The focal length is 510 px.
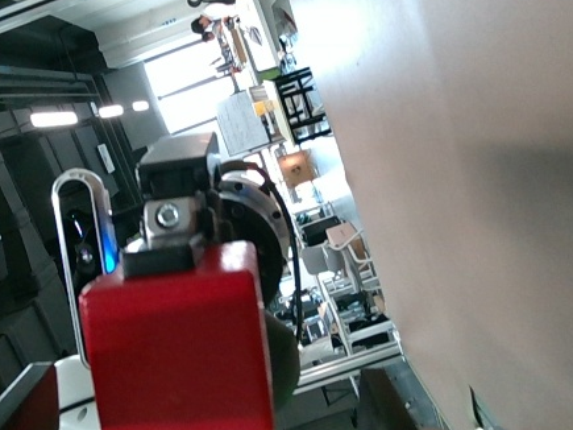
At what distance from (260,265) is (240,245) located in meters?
0.177

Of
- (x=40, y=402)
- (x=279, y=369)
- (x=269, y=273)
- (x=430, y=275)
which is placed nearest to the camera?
(x=40, y=402)

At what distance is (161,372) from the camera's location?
216 mm

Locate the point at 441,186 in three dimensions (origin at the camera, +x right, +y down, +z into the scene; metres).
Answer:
(0.184, -0.034, 0.622)

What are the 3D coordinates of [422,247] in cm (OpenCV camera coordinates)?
(21.0, 5.0, 81.4)

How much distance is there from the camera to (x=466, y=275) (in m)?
0.646

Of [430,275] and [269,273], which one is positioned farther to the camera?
[430,275]

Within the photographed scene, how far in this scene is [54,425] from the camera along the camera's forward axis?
14.4cm

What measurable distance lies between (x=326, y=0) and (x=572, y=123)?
62.1 cm

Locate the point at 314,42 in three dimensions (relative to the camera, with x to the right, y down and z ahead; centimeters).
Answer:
(6.0, -37.7, 110.8)

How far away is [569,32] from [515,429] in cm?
53.7

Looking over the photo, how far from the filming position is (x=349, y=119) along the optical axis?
1.007 metres

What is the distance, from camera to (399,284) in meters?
1.111

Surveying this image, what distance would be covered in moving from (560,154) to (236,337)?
10.56 inches

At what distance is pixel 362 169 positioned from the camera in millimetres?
1065

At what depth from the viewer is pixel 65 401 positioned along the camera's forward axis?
0.626 m

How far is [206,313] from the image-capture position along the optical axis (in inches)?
8.35

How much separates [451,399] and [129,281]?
2.993 feet

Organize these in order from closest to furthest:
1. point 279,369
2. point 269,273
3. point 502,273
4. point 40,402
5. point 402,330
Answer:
point 40,402 < point 279,369 < point 269,273 < point 502,273 < point 402,330

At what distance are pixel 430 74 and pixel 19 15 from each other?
1.019m

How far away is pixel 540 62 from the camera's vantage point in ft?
1.121

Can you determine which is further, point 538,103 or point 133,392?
point 538,103

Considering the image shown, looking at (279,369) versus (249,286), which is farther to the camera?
(279,369)
